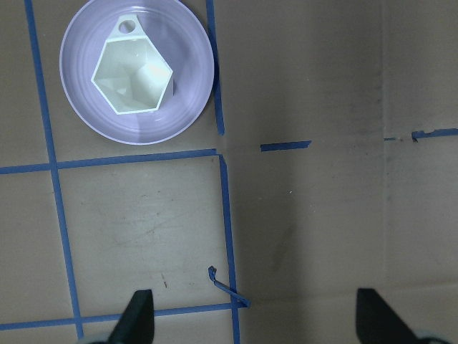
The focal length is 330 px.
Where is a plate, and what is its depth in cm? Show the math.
Location: (190, 109)
Edges: (60, 72), (213, 72)
Apparent span = 213 - 60 = 153 px
Real span ~ 19.9 cm
Distance = focal length * real span / apparent span = 330 * 19.9 / 153 = 42.9 cm
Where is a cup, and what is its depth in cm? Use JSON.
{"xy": [132, 75], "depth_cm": 44.8}
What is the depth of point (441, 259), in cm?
51.8
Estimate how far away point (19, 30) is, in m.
0.441
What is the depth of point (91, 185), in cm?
47.6
